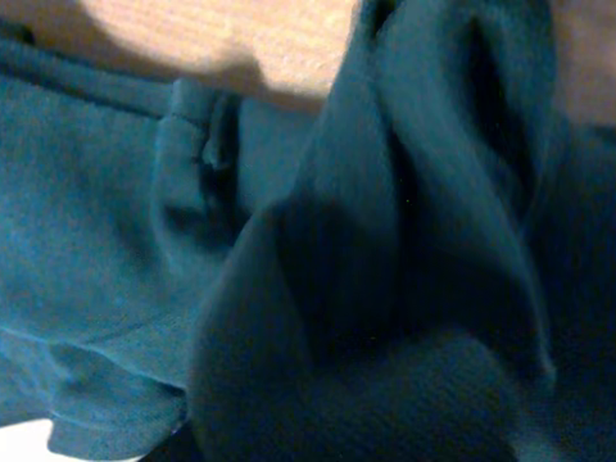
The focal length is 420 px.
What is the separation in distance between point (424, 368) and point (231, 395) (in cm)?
3.2

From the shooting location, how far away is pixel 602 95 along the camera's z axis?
0.374 feet

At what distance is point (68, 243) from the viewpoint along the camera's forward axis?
130 mm

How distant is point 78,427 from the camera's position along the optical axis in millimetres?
151

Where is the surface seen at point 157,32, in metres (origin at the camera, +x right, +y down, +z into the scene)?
(-0.056, -0.074, 0.158)

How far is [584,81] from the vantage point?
0.378 feet

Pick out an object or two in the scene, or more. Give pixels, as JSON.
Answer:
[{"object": "shirt", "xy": [438, 258]}]

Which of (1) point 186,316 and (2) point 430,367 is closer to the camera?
(2) point 430,367

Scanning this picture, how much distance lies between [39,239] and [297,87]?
9.5 centimetres

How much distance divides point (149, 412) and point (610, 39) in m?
0.186

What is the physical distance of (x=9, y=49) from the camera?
0.144 metres

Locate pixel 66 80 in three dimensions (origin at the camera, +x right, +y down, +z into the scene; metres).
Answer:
(-0.081, -0.051, 0.143)

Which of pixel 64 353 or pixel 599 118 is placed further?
pixel 64 353

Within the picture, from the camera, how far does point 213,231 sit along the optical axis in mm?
126

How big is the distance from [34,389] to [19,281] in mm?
60

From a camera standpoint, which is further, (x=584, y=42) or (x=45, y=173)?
(x=45, y=173)

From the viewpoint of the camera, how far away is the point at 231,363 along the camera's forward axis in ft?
0.230

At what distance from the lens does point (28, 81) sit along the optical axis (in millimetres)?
142
